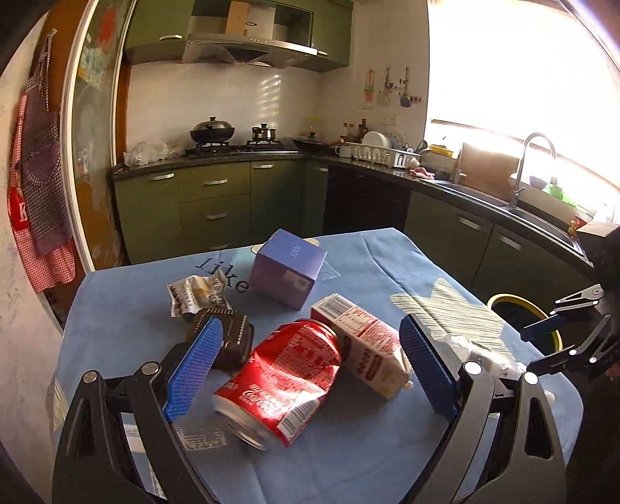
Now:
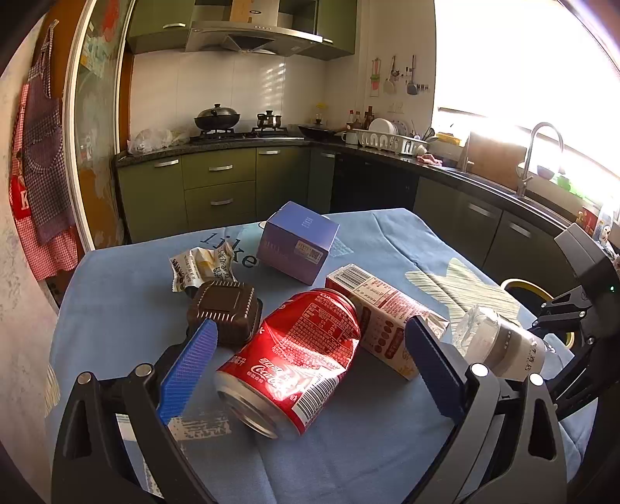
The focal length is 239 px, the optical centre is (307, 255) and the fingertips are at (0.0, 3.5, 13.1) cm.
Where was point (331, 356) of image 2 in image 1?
[312, 381]
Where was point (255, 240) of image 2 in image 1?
[247, 265]
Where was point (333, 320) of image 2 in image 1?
[315, 349]
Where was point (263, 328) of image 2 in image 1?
[253, 358]
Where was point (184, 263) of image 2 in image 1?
[181, 290]
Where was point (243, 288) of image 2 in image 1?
[236, 316]
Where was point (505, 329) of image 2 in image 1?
[475, 354]
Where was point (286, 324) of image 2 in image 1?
[273, 354]
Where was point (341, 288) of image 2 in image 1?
[324, 318]
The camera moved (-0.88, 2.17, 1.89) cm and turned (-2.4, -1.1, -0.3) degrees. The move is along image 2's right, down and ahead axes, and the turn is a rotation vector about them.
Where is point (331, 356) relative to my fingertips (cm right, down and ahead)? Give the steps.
In image 1: (312, 381)
Lens distortion: large, but it mostly cancels out here
Without the rotation = (312, 381) rotated by (2.4, 1.1, 0.3) degrees = (316, 369)
Parallax in x = 316 − 331 = -15 px
Pixels from centre = 316 − 307 = 9 px
Depth = (focal length × move right − pixels from centre × move ahead) ÷ parallax = (239 × (-0.88) − 9 × 1.89) ÷ (-15) = (-210.32 − 17.01) ÷ (-15) = -227.33 ÷ (-15) = 15.2 cm
Right of the camera ≈ 1.6 cm
Down from the camera ≈ 6.8 cm
From the fingertips = (right, down, depth) − fingertips = (1.6, 6.8, 15.2) − (0.0, 3.5, 13.1) = (1.6, 3.3, 2.1) cm
Between the fingers? no
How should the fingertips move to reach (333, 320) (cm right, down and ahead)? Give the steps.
In image 1: (315, 349)
Lens distortion: too large to triangulate
Depth by eye ≈ 16.3 cm
Right of the camera ≈ 1.8 cm
Down from the camera ≈ 4.6 cm
From the fingertips = (right, down, depth) − fingertips = (1.8, 4.6, 16.3) − (0.0, 3.5, 13.1) = (1.8, 1.1, 3.2) cm
Between the fingers? no
